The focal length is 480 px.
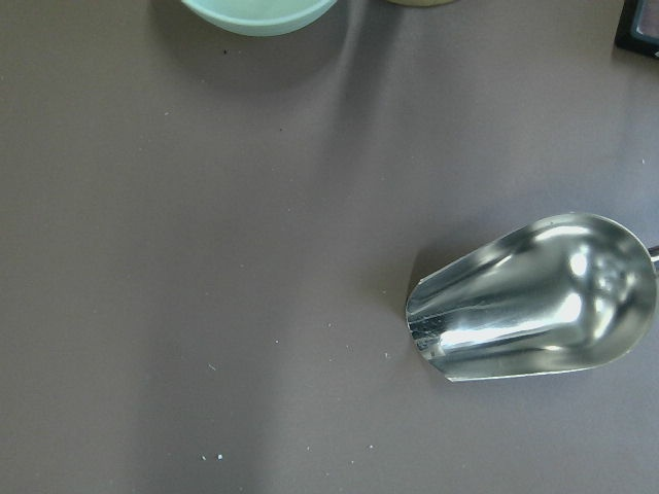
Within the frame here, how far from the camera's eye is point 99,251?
12.61 inches

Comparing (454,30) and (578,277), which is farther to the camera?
(454,30)

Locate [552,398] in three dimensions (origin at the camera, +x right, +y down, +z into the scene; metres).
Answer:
(0.152, 0.105, 0.327)

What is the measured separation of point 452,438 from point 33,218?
1.051 feet

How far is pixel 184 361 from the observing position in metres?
0.321

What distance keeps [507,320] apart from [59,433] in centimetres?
30.7

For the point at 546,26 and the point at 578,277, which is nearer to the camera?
the point at 578,277

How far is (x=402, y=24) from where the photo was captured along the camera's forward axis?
32.7cm

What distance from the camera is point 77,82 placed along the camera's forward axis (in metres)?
0.321

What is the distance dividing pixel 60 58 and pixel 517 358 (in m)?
0.367

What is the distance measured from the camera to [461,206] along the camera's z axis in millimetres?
326

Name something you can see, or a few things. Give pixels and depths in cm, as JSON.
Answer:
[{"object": "shiny metal scoop", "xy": [535, 298], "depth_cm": 30.8}]

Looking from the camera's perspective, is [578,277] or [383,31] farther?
[383,31]

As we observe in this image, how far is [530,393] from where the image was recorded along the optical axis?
326mm

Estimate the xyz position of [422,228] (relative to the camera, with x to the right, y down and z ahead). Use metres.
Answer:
(0.063, -0.011, 0.326)

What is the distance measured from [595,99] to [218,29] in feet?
0.866

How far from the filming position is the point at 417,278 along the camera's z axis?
32.6 cm

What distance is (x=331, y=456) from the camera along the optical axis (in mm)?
323
